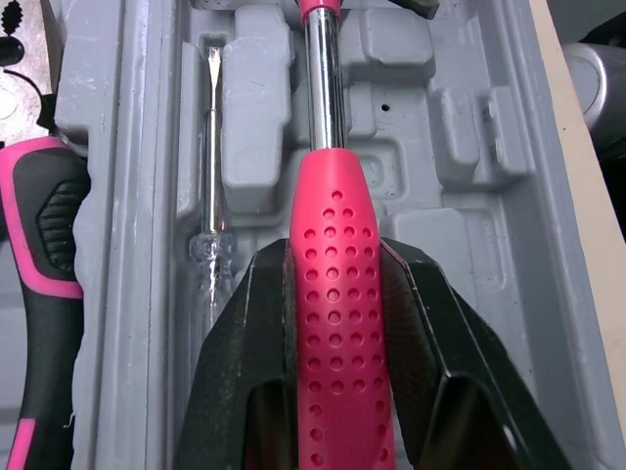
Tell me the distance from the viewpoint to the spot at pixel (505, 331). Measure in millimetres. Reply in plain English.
The spot at pixel (505, 331) has a depth from the camera of 109 mm.
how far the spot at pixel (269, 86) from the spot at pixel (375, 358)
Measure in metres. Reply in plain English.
The Euclidean distance from the spot at pixel (269, 86) to the spot at pixel (375, 358) measures 0.076 m.
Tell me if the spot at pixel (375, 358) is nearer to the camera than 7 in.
yep
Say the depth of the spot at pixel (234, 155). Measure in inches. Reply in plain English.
From the viewpoint of this photo, the spot at pixel (234, 155) is 3.9 in away.
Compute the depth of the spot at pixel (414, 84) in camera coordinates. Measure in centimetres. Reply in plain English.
The estimated depth of the spot at pixel (414, 84) from the camera is 12.3 cm.
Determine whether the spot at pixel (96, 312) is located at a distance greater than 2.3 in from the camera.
yep
